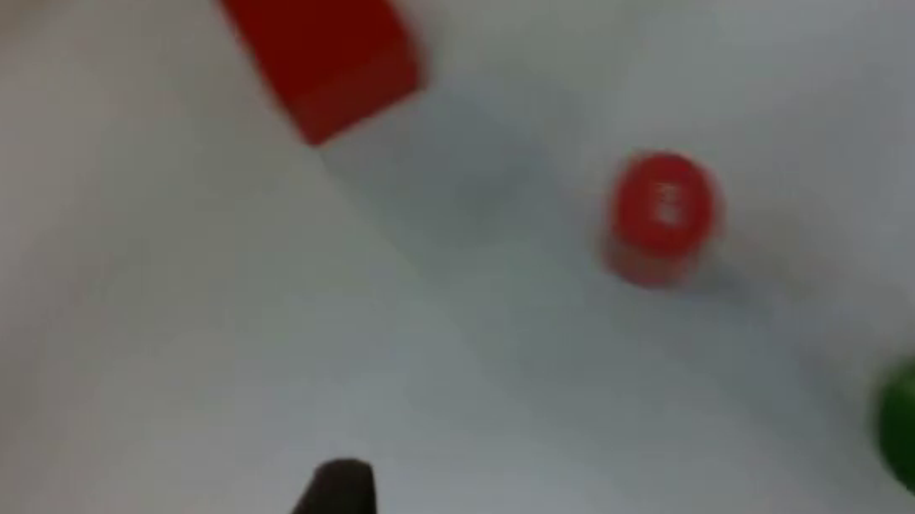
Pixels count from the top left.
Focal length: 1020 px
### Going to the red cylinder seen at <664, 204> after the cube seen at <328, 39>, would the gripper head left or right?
Right.

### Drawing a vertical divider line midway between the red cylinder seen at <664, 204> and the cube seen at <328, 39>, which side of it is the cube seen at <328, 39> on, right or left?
Left.

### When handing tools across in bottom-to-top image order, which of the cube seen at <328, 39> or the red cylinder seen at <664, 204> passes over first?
The red cylinder.

